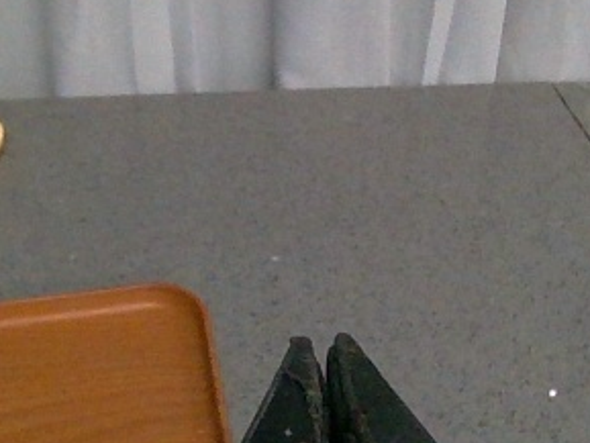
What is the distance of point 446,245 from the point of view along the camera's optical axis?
511 mm

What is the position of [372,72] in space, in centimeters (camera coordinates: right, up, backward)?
(6.3, 12.2, -66.4)

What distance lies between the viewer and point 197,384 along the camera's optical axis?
0.415 m

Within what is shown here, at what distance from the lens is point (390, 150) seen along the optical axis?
60.3 cm

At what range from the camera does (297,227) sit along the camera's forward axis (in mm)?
524

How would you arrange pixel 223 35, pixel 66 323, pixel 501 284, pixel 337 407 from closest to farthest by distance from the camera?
pixel 337 407 < pixel 66 323 < pixel 501 284 < pixel 223 35

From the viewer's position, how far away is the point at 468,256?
1.654 ft

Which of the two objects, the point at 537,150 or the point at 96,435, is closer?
the point at 96,435

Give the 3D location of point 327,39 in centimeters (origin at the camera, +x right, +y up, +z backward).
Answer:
(2.6, 14.4, -64.1)

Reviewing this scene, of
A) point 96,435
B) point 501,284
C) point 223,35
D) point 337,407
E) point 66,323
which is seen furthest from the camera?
point 223,35

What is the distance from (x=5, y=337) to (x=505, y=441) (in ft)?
0.864

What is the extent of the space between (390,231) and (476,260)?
5.6cm

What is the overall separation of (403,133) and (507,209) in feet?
0.372

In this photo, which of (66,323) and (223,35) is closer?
(66,323)

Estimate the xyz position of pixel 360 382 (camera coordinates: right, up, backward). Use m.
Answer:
(0.007, -0.017, -0.089)

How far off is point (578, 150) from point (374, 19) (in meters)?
0.182

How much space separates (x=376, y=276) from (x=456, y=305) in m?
0.049

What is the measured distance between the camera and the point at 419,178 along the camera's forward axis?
22.55 inches

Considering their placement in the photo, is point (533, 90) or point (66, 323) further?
point (533, 90)

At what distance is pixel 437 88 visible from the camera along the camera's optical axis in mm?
681

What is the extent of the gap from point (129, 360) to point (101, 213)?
13.8 cm

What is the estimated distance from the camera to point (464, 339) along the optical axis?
0.446 metres

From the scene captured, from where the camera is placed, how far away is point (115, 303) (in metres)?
0.456
